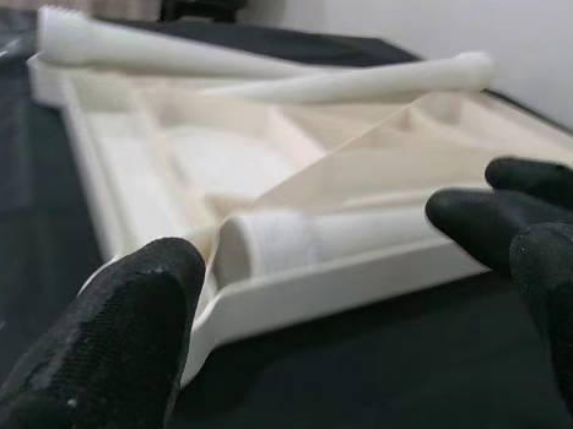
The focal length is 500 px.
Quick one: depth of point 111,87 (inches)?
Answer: 18 inches
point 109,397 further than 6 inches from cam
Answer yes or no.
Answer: no
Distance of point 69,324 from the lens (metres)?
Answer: 0.07 metres
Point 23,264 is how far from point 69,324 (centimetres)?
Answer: 27 centimetres
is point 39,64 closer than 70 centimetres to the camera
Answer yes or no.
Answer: yes
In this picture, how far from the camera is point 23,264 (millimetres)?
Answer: 307 millimetres
